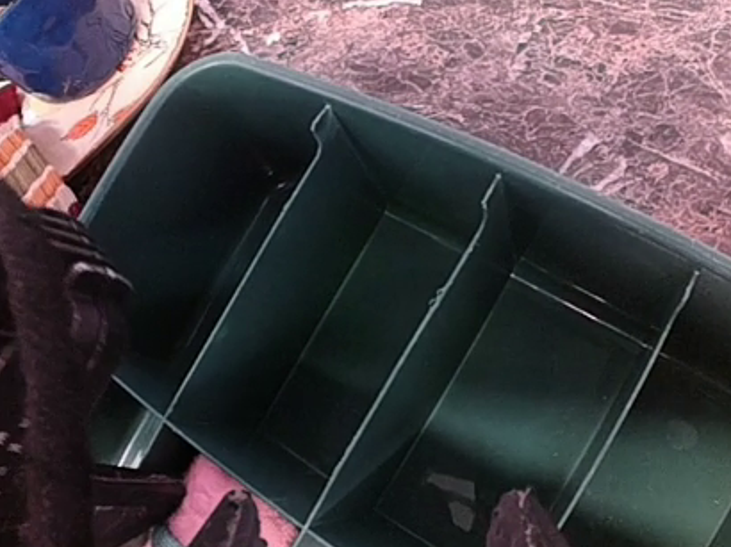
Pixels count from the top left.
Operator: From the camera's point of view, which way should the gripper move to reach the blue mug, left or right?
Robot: left
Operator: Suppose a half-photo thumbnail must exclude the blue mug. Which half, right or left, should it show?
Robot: right
